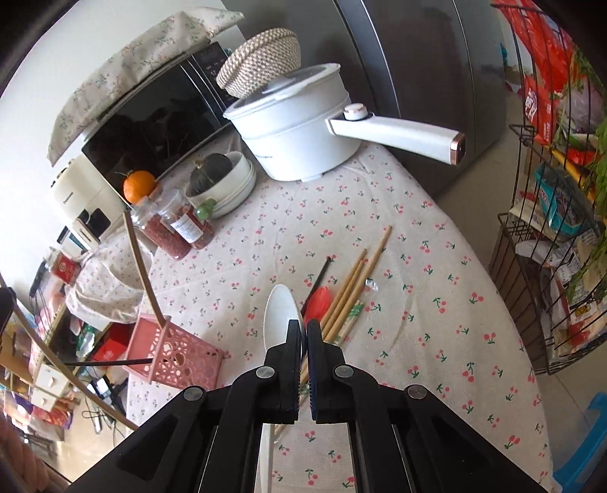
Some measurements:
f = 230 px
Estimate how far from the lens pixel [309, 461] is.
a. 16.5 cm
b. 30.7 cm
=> a
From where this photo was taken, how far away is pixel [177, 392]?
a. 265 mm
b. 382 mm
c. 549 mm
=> a
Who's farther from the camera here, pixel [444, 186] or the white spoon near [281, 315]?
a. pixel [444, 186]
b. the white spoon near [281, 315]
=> a
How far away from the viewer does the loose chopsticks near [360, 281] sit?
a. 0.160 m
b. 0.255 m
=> b
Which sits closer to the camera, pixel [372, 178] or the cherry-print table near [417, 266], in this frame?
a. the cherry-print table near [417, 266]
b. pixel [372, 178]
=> a
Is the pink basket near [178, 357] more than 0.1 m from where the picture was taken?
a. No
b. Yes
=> b
